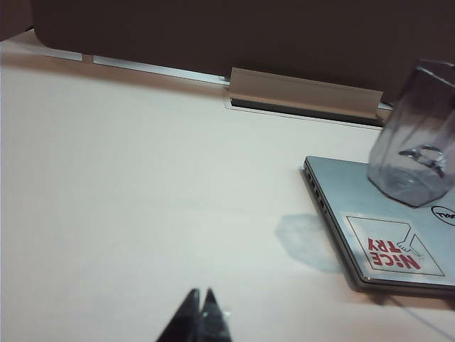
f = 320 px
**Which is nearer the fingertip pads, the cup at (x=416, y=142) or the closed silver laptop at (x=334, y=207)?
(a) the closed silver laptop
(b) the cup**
(b)

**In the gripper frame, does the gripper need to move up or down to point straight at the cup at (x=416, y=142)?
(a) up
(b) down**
(b)

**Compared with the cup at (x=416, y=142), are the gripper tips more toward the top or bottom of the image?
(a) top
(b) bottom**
(b)

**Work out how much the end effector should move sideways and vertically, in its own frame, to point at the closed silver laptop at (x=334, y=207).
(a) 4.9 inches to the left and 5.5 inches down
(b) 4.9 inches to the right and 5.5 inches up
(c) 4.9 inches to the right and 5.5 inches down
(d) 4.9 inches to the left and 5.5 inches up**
(c)

